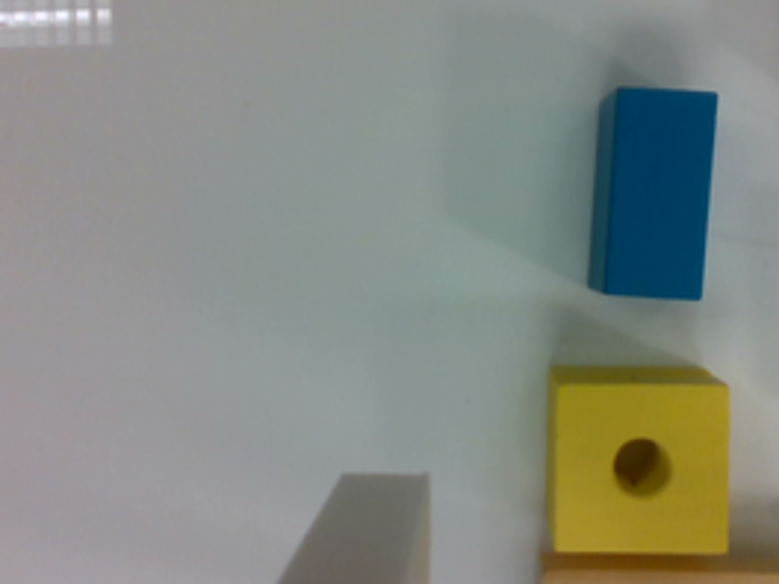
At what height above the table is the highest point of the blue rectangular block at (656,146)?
2.7 cm
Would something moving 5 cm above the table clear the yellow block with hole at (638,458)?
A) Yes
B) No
A
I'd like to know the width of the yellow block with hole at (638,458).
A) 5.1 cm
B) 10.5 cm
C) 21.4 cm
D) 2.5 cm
A
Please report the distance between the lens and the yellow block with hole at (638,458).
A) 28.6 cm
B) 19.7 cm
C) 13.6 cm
A
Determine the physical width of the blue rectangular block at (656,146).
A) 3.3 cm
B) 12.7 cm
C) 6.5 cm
A
